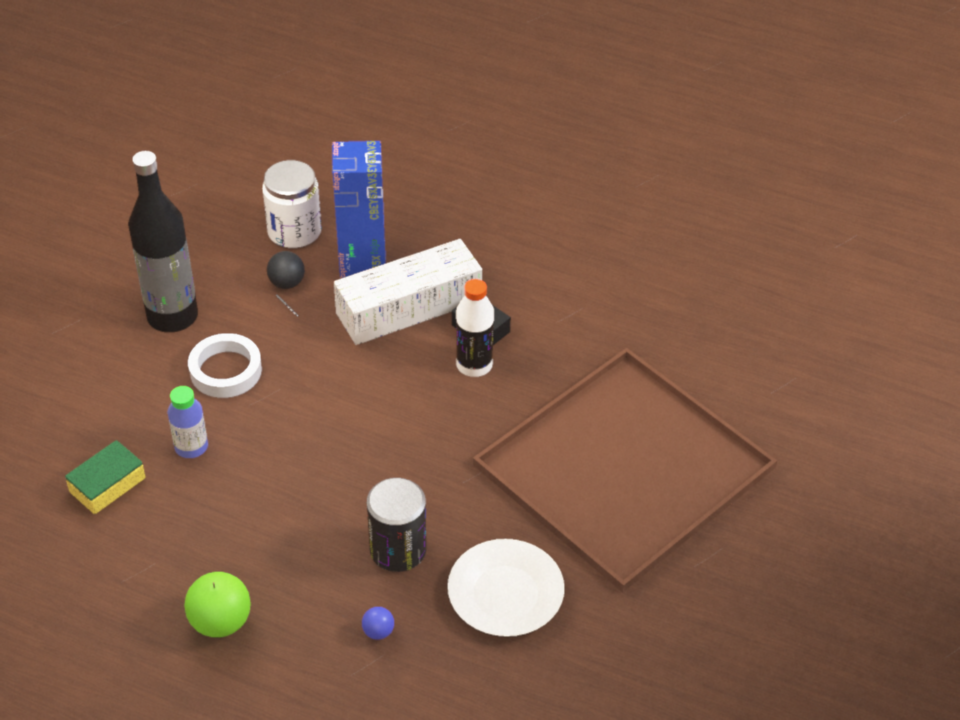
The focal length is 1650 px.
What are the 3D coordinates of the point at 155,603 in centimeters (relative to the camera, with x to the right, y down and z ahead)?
(-41.2, 30.9, 209.4)

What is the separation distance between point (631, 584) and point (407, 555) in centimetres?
29.1

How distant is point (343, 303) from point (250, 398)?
194 mm

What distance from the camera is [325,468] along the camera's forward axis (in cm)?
224.5

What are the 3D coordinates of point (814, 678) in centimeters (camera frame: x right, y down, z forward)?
(41.2, 39.3, 203.1)

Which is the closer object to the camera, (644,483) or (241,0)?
(644,483)

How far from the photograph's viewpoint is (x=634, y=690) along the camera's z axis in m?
2.02

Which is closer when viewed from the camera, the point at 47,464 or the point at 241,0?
the point at 47,464

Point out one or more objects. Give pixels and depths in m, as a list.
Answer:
- bottle (475, 330): 2.290 m
- jar (292, 204): 2.462 m

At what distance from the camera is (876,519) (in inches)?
86.51

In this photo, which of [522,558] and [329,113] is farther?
[329,113]

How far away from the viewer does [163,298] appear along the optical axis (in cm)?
235.9

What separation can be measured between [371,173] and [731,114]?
0.74 m

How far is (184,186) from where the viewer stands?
262.7cm

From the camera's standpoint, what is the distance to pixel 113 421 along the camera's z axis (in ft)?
7.53

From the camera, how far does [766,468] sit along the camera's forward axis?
87.91 inches

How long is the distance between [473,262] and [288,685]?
71.3cm

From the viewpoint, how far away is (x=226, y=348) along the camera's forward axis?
2383 millimetres
